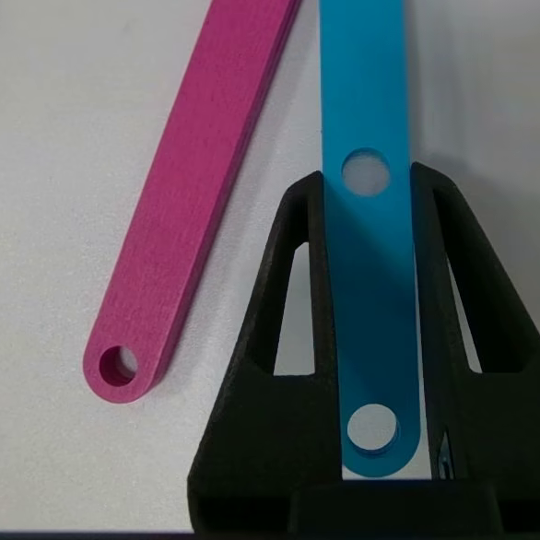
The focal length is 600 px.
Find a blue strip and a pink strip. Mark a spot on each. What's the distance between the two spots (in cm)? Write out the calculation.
Blue strip: at (365, 61), depth: about 12.8 cm
Pink strip: at (205, 144), depth: about 13.7 cm
Difference in the image plane: about 4.0 cm
Depth difference = 13.7 - 12.8 = 0.9 cm
Total distance = sqrt(difference in the image plane^2 + depth difference^2) = sqrt(4.0^2 + 0.9^2) = 4.1 cm
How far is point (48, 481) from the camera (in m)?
0.142
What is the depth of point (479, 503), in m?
0.062
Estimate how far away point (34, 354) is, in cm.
14.5
